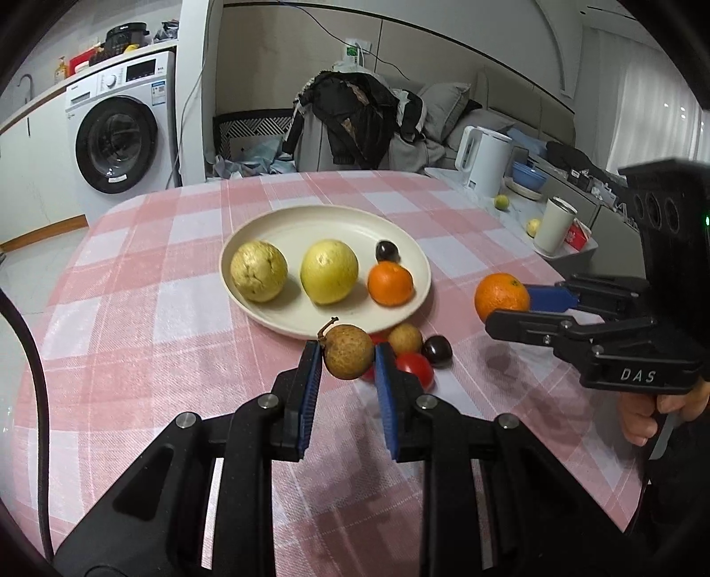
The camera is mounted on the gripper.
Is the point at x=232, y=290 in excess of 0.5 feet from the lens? yes
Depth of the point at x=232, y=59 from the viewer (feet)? 3.7 feet
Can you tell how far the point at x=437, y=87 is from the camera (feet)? 4.1 feet
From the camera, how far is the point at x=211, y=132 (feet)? 4.1 feet
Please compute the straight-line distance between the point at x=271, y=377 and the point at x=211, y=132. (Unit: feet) 5.1 feet
